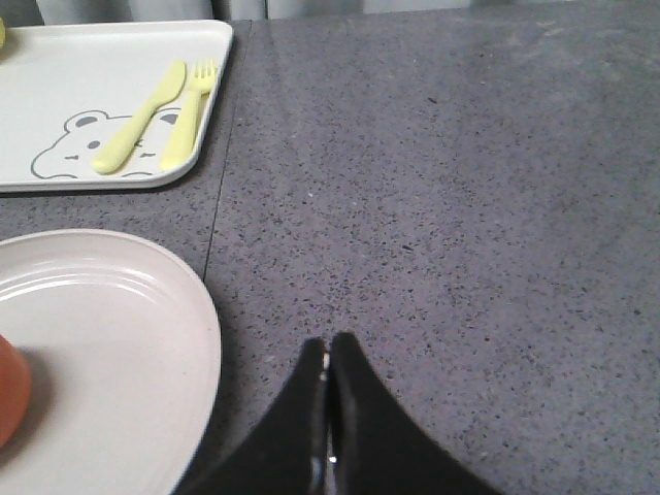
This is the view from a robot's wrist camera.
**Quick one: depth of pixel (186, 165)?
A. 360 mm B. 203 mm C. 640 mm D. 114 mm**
A. 360 mm

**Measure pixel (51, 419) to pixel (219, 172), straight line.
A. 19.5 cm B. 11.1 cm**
A. 19.5 cm

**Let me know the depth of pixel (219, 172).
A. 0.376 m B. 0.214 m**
A. 0.376 m

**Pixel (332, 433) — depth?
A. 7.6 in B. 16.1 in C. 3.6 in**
C. 3.6 in

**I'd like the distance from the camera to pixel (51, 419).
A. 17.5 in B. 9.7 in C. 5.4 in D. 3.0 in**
B. 9.7 in

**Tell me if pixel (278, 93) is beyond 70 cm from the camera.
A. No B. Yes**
A. No

